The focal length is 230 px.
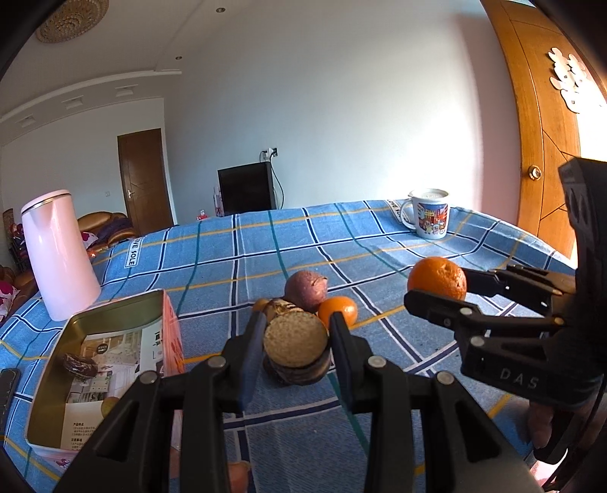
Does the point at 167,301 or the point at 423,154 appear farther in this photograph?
the point at 423,154

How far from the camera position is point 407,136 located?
3.367 ft

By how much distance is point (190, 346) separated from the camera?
21.3 centimetres

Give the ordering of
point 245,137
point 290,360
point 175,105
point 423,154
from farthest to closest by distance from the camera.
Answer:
1. point 175,105
2. point 245,137
3. point 423,154
4. point 290,360

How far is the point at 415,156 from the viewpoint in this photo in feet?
3.414

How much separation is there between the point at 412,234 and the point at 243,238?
1.205 ft

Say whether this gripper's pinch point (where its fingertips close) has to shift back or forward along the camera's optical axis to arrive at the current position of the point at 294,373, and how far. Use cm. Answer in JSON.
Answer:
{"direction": "back", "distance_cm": 2.6}

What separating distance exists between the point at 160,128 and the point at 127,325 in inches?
182.79

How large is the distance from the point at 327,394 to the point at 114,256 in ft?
1.678

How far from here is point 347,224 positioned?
0.488 m

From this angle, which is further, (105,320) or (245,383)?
(105,320)

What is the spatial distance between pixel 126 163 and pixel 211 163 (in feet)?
7.097

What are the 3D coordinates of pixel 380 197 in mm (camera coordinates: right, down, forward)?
(495, -368, 1277)

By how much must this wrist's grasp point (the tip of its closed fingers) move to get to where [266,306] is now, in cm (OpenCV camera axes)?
(-3.0, 1.2, 9.7)

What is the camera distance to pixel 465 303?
4.22 inches

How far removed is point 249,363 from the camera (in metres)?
0.080

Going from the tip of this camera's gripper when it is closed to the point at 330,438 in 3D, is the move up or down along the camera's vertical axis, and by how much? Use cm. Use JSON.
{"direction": "down", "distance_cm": 8.3}

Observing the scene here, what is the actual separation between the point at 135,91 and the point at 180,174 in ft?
6.171

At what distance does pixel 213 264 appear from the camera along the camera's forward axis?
397 millimetres

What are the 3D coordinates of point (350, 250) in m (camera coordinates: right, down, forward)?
(0.097, -0.017, 0.411)

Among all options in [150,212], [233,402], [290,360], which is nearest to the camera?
[233,402]

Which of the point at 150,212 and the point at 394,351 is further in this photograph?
the point at 150,212

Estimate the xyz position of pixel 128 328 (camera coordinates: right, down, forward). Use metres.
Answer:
(-0.214, 0.088, 0.228)

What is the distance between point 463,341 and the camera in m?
0.088

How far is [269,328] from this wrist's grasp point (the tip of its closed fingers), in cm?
2.1

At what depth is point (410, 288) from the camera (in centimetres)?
15.0

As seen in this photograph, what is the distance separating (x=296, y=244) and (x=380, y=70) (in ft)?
4.098
